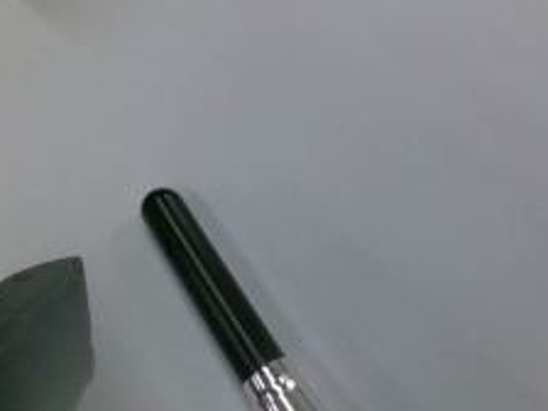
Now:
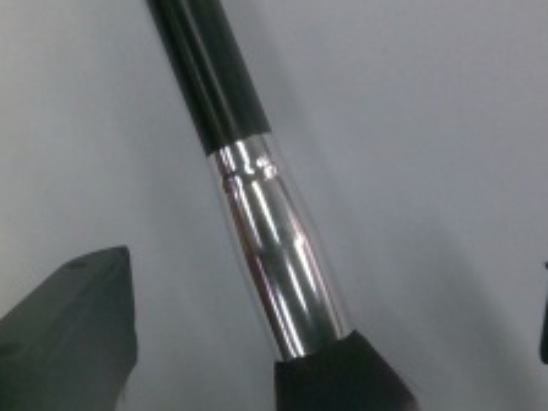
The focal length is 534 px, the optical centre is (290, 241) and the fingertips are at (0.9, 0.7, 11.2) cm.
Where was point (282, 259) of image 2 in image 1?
out of view
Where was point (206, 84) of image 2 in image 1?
[233, 330]
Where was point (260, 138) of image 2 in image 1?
[278, 362]
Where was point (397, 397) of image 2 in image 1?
out of view
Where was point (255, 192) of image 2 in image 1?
[283, 401]
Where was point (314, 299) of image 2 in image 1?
out of view
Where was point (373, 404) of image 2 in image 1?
out of view
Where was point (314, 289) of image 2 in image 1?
out of view
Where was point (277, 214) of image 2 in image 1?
out of view
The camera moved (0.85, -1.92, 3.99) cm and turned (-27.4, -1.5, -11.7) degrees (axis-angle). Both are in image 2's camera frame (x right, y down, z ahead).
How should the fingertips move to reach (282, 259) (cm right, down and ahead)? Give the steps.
In image 1: out of view, so can't triangulate
Estimated depth ≈ 12.2 cm
Right of the camera = (x - centre x) * depth / focal length = (282 - 290) * 12.2 / 534 = -0.2 cm
Down from the camera = (y - centre y) * depth / focal length = (259 - 241) * 12.2 / 534 = 0.4 cm
Offset = (right, down, depth) - fingertips = (-0.2, 0.4, 12.2) - (0.9, 0.7, 11.2) = (-1.1, -0.3, 1.0) cm
Between the fingers? maybe
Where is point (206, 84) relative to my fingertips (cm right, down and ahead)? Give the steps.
In image 1: (233, 330)
Lens distortion: small
With the camera's turn undone = (233, 330) rotated by (27.4, 1.5, 11.7) degrees = (255, 57)
Shift in x = 255 - 206 = 49 px
Pixels from centre = 255 - 290 = -35 px
Depth = (focal length * move right - pixels from centre * move ahead) / shift = (534 * 0.85 - (-35) * 3.99) / 49 = (453.9 - (-139.65)) / 49 = 593.55 / 49 = 12.1 cm
Right of the camera = (x - centre x) * depth / focal length = (206 - 290) * 12.1 / 534 = -1.9 cm
Down from the camera = (y - centre y) * depth / focal length = (84 - 241) * 12.1 / 534 = -3.6 cm
Offset = (right, down, depth) - fingertips = (-1.9, -3.6, 12.1) - (0.9, 0.7, 11.2) = (-2.8, -4.3, 0.9) cm
Between the fingers? no
